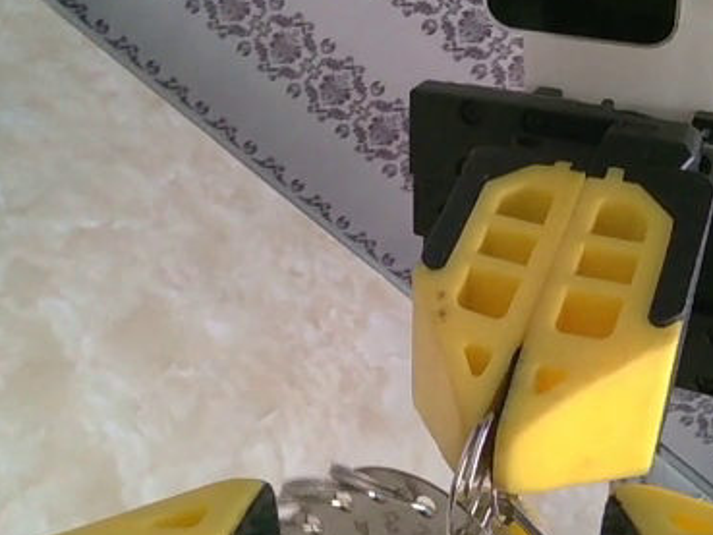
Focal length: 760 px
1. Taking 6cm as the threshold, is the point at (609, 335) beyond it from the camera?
Yes.
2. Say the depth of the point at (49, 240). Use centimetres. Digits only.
48.9
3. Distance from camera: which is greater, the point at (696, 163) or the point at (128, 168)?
point at (128, 168)
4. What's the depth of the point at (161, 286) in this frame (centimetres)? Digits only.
52.1
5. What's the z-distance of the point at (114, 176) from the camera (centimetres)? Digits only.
56.3
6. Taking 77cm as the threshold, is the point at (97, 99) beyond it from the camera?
No.
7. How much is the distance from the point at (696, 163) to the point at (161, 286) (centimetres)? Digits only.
42.0
